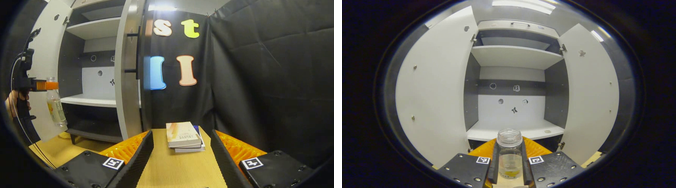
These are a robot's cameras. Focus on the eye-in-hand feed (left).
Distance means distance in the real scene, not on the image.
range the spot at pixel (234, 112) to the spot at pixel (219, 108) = 7 in
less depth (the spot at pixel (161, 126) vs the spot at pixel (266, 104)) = the spot at pixel (266, 104)
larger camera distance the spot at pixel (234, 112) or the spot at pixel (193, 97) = the spot at pixel (193, 97)
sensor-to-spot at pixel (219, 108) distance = 40 in
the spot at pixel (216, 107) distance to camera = 41 in
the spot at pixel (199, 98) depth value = 44 in
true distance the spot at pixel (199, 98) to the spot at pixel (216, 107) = 8 in
